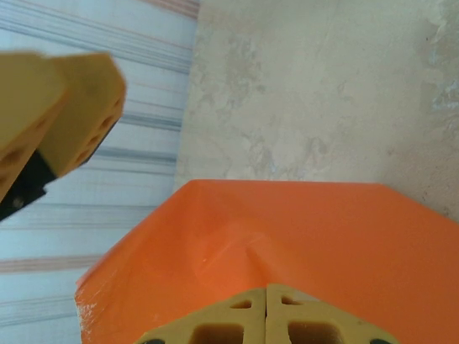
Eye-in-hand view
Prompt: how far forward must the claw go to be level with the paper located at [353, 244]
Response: About 0.045 m.

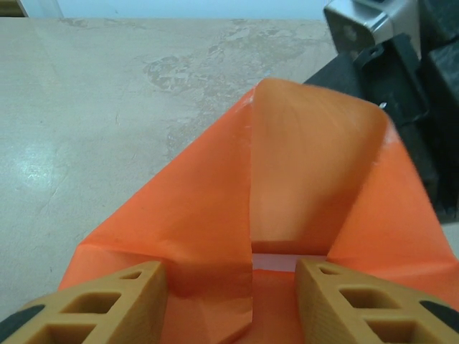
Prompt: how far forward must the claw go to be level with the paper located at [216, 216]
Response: About 0.006 m.

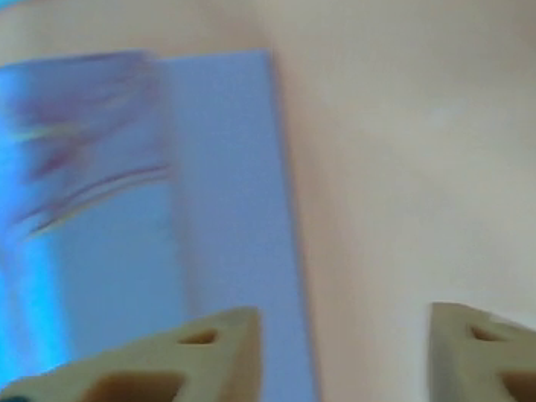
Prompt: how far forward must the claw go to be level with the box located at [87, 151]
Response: About 0.033 m.

